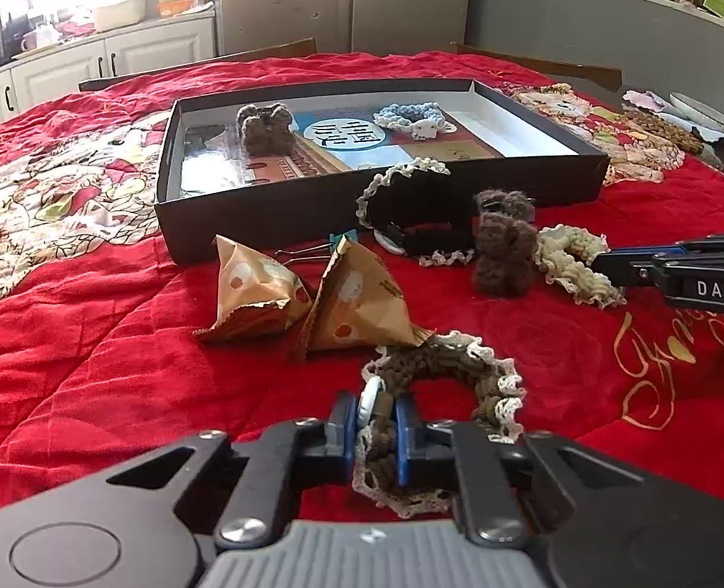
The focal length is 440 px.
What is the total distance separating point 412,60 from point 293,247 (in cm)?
54.2

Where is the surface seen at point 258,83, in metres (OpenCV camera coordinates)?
(-0.134, -0.269, 0.507)

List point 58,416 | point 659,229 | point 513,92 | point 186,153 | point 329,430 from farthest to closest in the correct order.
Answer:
point 513,92
point 186,153
point 659,229
point 58,416
point 329,430

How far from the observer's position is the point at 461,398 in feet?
0.549

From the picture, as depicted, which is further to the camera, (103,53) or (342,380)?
(103,53)

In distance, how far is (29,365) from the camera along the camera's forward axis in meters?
0.172

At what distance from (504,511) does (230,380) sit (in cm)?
13.9

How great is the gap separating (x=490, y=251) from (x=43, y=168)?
0.427 meters

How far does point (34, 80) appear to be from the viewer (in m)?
1.257

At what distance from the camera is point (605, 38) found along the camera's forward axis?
0.959m

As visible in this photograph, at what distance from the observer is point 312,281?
228 millimetres

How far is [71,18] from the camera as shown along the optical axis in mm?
1362

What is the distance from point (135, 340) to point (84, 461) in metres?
0.067

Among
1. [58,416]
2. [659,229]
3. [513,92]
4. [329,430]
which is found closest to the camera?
[329,430]

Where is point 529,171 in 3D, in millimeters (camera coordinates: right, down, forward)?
(111, -82, 270)

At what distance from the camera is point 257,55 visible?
708mm

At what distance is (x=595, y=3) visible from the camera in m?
0.938

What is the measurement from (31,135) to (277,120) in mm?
387

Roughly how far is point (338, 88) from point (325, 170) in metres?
0.145

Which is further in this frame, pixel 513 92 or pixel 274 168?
pixel 513 92

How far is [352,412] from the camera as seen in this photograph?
12.0 centimetres

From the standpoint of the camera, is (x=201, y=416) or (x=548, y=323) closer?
(x=201, y=416)

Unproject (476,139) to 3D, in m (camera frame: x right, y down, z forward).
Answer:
(0.104, -0.141, 0.375)
